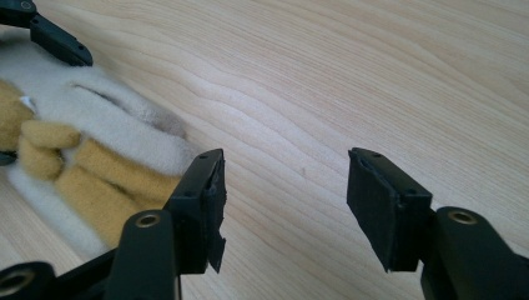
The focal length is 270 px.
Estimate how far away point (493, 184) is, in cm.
15.8
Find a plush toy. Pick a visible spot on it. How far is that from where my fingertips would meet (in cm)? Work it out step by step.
Where the fingertips would meet: at (285, 170), depth ≈ 11.2 cm
Plush toy: at (104, 150), depth ≈ 15.3 cm
Forward = object depth - fingertip depth = 15.3 - 11.2 = 4.1 cm
Right of the fingertips ≈ -9.9 cm
Down from the fingertips ≈ -0.8 cm
Total distance = √(forward² + right² + down²) = √(4.1² + (-9.9)² + (-0.8)²) = 10.7 cm
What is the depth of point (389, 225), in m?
0.073
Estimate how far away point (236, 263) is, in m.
0.148
